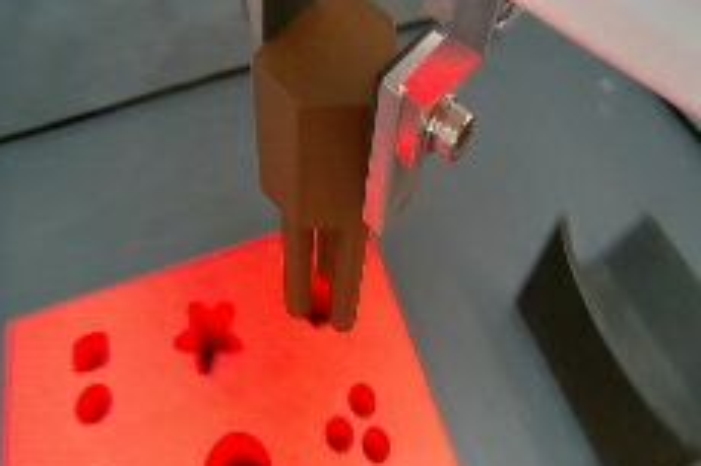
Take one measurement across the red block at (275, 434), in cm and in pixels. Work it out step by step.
Real size ≈ 23.8 cm
Endpoints: (4, 434), (443, 434)
Apparent size = 443 − 4 = 439 px
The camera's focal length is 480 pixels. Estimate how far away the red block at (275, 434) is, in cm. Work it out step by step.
Distance = focal length × real size ÷ apparent size = 480 × 23.8 ÷ 439 = 26.0 cm
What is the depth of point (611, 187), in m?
0.41
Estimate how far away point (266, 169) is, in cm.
15.3
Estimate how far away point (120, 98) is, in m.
0.43
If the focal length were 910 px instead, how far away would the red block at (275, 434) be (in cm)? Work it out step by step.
Distance = focal length × real size ÷ apparent size = 910 × 23.8 ÷ 439 = 49.3 cm
